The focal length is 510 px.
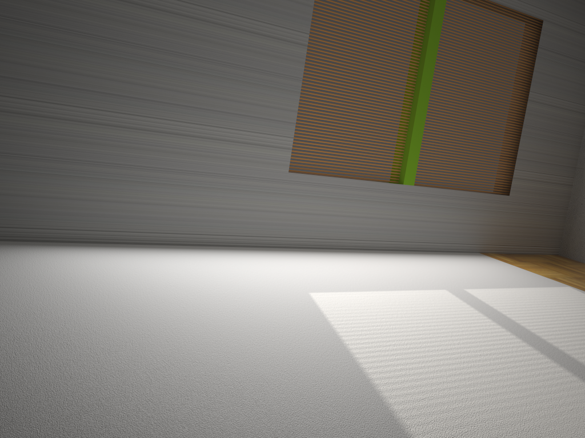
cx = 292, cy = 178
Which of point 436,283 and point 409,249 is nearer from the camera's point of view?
point 436,283

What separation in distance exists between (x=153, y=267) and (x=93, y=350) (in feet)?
4.06

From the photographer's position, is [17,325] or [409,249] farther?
[409,249]

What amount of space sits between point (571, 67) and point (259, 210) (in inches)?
161

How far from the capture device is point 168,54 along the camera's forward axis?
370 cm

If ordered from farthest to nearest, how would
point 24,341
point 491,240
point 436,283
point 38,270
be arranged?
point 491,240, point 436,283, point 38,270, point 24,341

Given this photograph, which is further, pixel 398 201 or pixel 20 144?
pixel 398 201

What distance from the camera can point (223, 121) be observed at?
397 centimetres

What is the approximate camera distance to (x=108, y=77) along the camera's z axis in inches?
139

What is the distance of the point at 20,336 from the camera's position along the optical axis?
213 centimetres

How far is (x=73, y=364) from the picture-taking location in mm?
1965

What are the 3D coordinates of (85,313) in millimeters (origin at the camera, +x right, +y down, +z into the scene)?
(-1004, 655, 2449)

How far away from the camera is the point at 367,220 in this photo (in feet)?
15.7

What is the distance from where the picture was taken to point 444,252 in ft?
17.4

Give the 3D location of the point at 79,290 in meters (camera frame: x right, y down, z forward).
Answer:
(-1.15, 0.60, 2.74)

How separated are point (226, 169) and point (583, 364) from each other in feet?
8.88

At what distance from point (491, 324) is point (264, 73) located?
247 centimetres

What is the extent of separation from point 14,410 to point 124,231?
2179mm

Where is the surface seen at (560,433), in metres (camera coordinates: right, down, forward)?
(1.06, 1.01, 2.00)

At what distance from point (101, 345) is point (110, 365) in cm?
18

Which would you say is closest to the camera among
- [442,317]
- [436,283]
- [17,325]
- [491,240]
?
[17,325]

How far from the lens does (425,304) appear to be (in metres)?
3.40

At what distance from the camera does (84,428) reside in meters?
1.59
